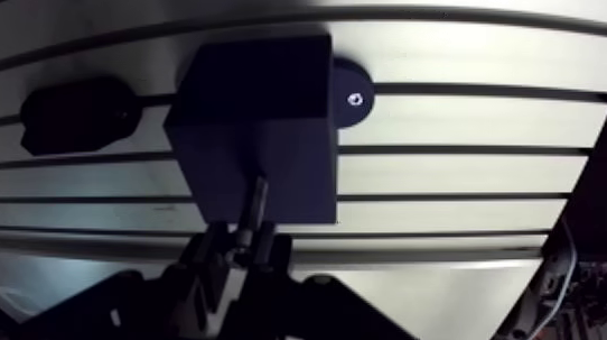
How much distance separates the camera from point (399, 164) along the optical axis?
0.292 meters

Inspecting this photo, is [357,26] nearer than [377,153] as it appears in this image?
Yes

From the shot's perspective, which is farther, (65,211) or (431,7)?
(65,211)

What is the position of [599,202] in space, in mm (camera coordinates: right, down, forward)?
(1417, 136, 1698)

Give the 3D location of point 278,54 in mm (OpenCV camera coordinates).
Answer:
(-13, -60, 216)

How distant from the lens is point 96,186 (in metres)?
0.337

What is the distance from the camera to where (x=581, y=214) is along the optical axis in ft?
5.811

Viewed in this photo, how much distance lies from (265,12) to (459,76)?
115 millimetres

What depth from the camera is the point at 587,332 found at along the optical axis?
1.981m

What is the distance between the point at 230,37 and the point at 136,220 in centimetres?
21.4

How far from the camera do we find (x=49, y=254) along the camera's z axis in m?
0.416

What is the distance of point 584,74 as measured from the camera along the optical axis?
0.714ft

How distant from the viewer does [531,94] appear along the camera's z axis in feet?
0.784

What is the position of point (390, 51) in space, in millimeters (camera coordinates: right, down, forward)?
(47, -66, 228)

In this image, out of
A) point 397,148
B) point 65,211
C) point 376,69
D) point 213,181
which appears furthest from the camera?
point 65,211

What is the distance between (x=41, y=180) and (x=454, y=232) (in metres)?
0.369

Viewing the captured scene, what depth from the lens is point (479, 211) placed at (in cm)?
32.2

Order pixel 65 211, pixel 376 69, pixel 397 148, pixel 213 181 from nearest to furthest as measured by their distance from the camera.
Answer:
pixel 213 181, pixel 376 69, pixel 397 148, pixel 65 211

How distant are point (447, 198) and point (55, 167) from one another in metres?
0.324

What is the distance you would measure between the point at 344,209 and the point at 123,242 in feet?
0.750

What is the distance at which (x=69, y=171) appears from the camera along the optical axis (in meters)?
0.325

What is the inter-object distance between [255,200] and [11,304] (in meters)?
0.630

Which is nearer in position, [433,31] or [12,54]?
[433,31]
